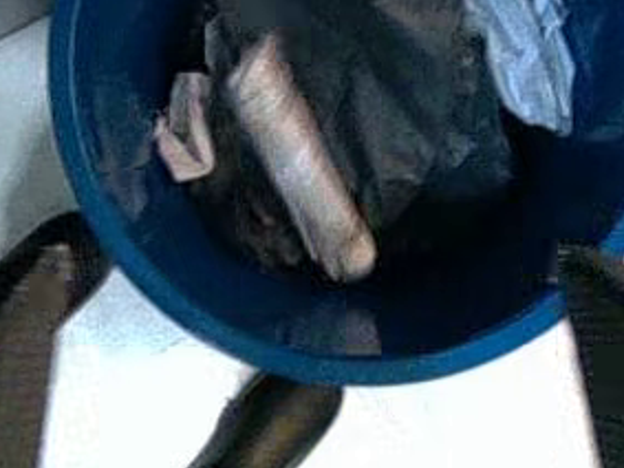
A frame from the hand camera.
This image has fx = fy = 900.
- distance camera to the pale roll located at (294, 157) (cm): 46.2
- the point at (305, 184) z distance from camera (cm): 46.7
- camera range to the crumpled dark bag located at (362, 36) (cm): 47.0
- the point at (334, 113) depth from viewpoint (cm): 48.1
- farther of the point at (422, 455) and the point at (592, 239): point at (422, 455)
